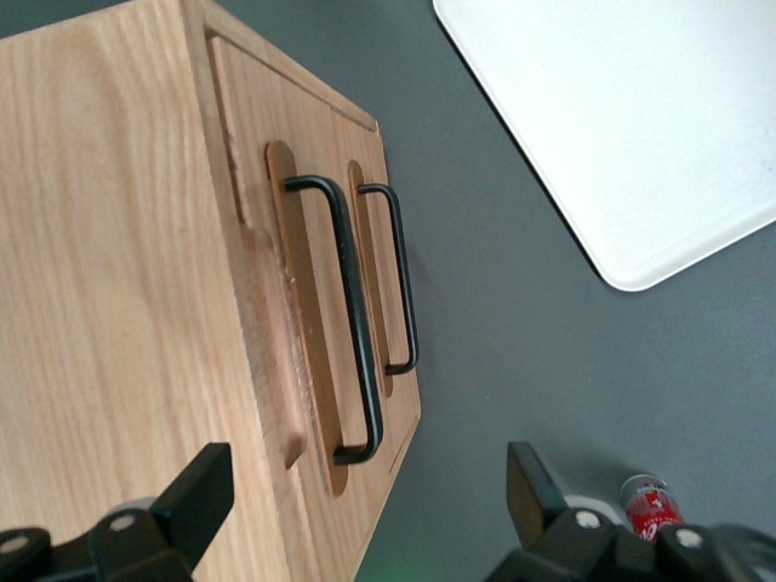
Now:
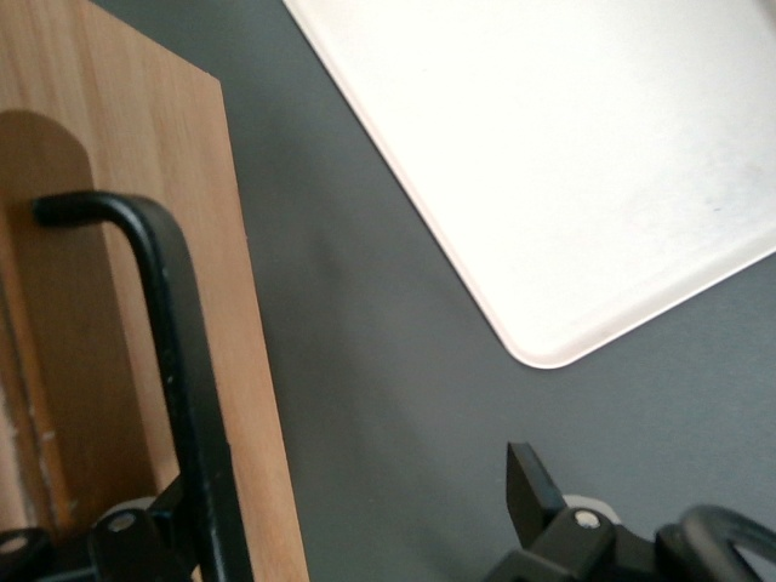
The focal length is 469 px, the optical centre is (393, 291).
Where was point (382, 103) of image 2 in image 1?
[511, 91]
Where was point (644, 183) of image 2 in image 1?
[713, 150]
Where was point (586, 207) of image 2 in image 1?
[666, 169]
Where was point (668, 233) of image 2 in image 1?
[730, 187]
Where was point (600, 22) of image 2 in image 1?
[684, 27]
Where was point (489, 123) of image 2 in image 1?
[593, 105]
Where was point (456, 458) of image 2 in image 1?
[557, 362]
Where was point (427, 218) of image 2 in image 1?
[542, 178]
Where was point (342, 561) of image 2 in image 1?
[463, 444]
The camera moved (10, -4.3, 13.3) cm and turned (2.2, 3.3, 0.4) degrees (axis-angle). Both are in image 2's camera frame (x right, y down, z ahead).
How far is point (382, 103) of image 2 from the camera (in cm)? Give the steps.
In image 1: (511, 91)
Lens distortion: small
Without the rotation = (511, 91) rotated by (-2.2, -3.3, -0.4) degrees = (480, 114)
Parallax in x = 480 − 382 = 98 px
Pixels from centre = 480 − 393 = 87 px
Depth = (focal length × move right − pixels from centre × move ahead) ÷ parallax = (469 × 10 − 87 × 13.3) ÷ 98 = (4690 − 1157.1) ÷ 98 = 3532.9 ÷ 98 = 36.1 cm
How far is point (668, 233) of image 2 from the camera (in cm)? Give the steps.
In image 1: (730, 187)
Lens distortion: small
Without the rotation = (730, 187) rotated by (-2.2, -3.3, -0.4) degrees = (688, 207)
Parallax in y = 207 − 233 = -26 px
Pixels from centre = 207 − 291 = -84 px
Depth = (focal length × move down − pixels from centre × move ahead) ÷ parallax = (469 × (-4.3) − (-84) × 13.3) ÷ (-26) = (-2016.7 − (-1117.2)) ÷ (-26) = -899.5 ÷ (-26) = 34.6 cm
